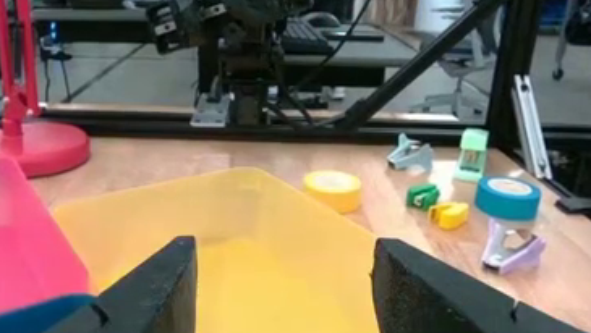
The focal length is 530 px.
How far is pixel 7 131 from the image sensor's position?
619 millimetres

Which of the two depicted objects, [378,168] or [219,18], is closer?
[219,18]

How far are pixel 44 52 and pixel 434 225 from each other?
3.045 ft

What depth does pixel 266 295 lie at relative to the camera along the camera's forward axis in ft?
1.331

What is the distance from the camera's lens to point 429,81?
4144 mm

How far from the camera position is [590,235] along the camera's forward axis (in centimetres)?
54.2

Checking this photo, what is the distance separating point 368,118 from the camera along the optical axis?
0.767 m

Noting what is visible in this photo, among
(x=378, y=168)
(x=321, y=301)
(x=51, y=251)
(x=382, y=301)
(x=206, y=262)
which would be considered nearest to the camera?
(x=382, y=301)

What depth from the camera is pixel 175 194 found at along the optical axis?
44.5 centimetres

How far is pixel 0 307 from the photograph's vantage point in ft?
1.180

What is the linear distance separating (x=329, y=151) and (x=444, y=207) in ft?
0.724

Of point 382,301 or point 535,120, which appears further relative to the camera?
point 535,120

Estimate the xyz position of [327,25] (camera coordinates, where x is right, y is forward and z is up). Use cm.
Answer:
(8.7, 150.4, 40.1)

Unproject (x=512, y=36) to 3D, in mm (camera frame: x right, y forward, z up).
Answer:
(288, 740, 175)

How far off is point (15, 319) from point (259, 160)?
0.443m

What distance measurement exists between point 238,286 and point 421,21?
495.4cm

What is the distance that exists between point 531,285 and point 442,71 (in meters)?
3.926

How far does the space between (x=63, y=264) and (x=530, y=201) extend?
17.90 inches

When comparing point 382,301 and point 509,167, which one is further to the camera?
point 509,167

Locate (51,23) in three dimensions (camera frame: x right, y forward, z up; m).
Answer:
(-0.503, 1.022, 0.295)

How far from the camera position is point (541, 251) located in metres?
0.479

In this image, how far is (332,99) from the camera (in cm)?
107.4

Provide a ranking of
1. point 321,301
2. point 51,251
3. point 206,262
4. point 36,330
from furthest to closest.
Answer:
point 206,262 → point 321,301 → point 51,251 → point 36,330
